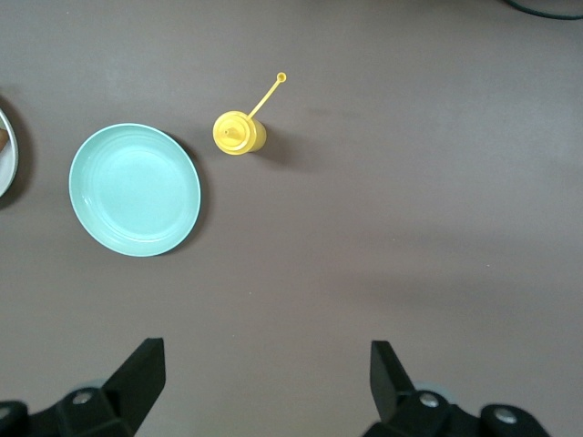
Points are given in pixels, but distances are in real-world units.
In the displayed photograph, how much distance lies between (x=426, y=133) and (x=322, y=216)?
0.194 metres

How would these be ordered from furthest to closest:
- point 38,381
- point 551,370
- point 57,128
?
point 38,381 → point 551,370 → point 57,128

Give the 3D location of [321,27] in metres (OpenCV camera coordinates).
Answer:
(0.038, -0.268, 0.488)

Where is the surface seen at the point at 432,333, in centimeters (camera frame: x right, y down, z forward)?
(22.4, 18.4, 56.9)

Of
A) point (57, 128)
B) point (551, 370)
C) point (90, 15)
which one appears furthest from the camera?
point (551, 370)

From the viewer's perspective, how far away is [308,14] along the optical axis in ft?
1.592

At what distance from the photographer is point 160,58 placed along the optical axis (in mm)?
505

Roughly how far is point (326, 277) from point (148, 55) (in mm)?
422

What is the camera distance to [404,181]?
20.59 inches

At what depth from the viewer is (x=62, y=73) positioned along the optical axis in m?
0.514

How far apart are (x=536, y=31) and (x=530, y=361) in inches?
19.76

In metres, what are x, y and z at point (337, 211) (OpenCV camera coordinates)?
(0.066, -0.013, 0.536)

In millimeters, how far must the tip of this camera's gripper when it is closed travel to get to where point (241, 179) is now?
395

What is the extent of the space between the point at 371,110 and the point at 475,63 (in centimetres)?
15.6

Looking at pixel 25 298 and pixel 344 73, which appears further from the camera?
pixel 25 298

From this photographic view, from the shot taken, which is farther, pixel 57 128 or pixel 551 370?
pixel 551 370

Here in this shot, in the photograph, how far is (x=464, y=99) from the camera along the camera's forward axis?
498mm

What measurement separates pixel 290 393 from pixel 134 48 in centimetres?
59.8

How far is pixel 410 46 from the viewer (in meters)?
0.488

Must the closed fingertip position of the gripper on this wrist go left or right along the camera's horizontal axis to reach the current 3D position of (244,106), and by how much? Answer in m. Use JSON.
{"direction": "left", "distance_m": 0.061}

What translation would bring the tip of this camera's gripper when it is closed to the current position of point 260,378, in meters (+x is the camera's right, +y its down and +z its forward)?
(-0.045, 0.210, 0.434)

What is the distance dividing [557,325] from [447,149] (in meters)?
0.337

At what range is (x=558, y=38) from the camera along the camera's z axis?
18.88 inches

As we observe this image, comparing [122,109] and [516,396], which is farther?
[516,396]

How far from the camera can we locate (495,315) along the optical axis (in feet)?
1.831

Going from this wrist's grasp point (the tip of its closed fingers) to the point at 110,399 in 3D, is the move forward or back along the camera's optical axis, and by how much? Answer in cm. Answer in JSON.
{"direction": "back", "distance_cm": 5.2}

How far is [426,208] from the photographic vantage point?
0.529 m
